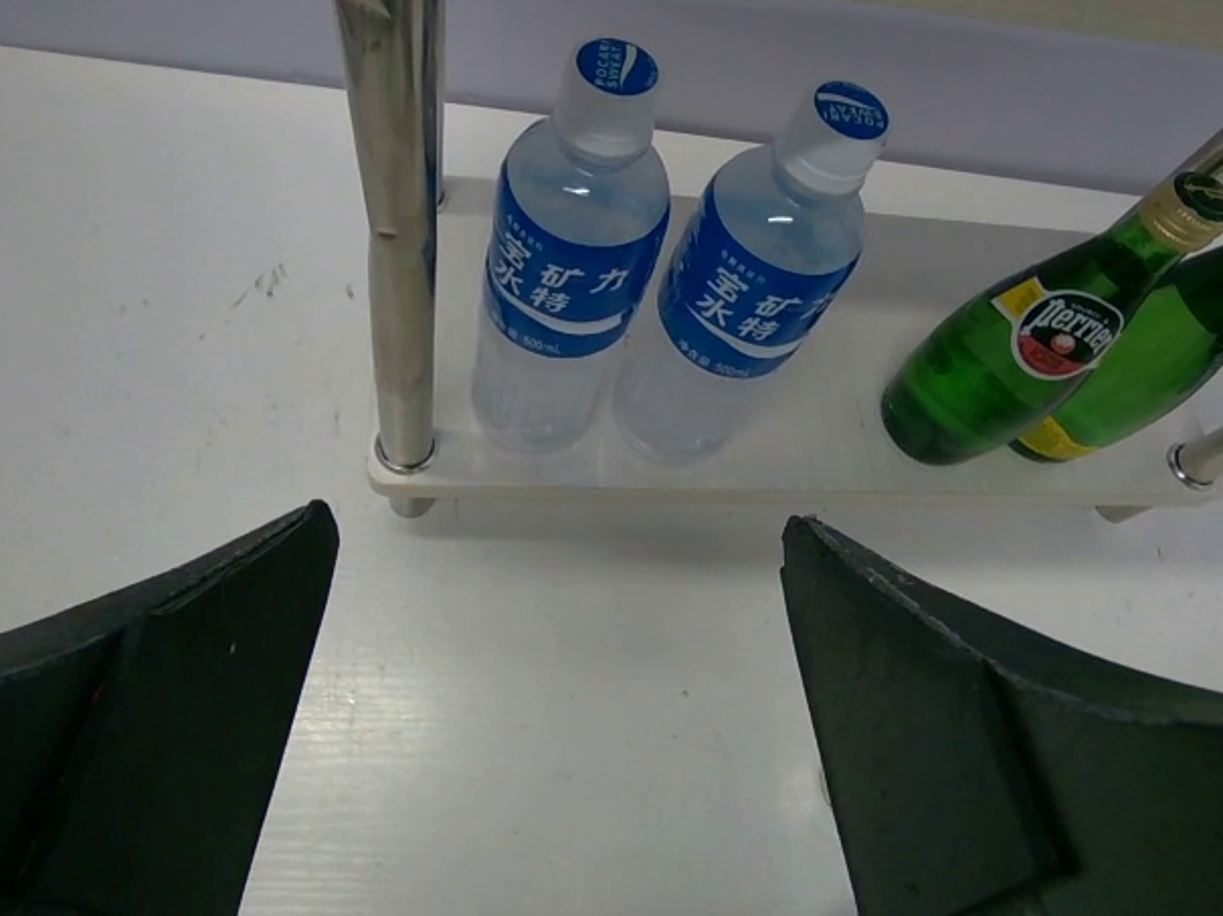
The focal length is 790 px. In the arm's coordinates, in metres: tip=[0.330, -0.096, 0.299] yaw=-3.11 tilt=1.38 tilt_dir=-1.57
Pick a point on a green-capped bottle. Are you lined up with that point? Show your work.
Green-capped bottle: pixel (1181, 338)
Going straight down, the gripper lands at: (464, 736)
Gap right in the picture ≈ 0.297 m
Gap up in the picture ≈ 0.158 m
Picture right, in the arm's axes = (cos(yaw), sin(yaw)) = (cos(-3.11), sin(-3.11)) = (-1.000, -0.032)
Picture up, in the arm's axes = (-sin(yaw), cos(yaw)) = (0.032, -1.000)
Move = gap right × picture right + gap up × picture up = 0.297 × (-1.000, -0.032) + 0.158 × (0.032, -1.000) = (-0.292, -0.168) m
Goal = tip + move = (0.330, -0.096) + (-0.292, -0.168) = (0.038, -0.264) m
Length of the move = √((-0.292)² + (-0.168)²) = 0.337 m
Lined up (within 0.02 m)? 0.337 ≥ 0.02, so no
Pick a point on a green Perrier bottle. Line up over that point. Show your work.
Green Perrier bottle: pixel (1015, 350)
Going straight down, the gripper lands at: (464, 736)
Gap right in the picture ≈ 0.221 m
Gap up in the picture ≈ 0.149 m
Picture right, in the arm's axes = (cos(yaw), sin(yaw)) = (cos(-3.11), sin(-3.11)) = (-1.000, -0.032)
Picture up, in the arm's axes = (-sin(yaw), cos(yaw)) = (0.032, -1.000)
Move = gap right × picture right + gap up × picture up = 0.221 × (-1.000, -0.032) + 0.149 × (0.032, -1.000) = (-0.216, -0.156) m
Goal = tip + move = (0.330, -0.096) + (-0.216, -0.156) = (0.114, -0.252) m
Length of the move = √((-0.216)² + (-0.156)²) = 0.266 m
Lined up before moving (within 0.02 m)? 0.266 ≥ 0.02, so no
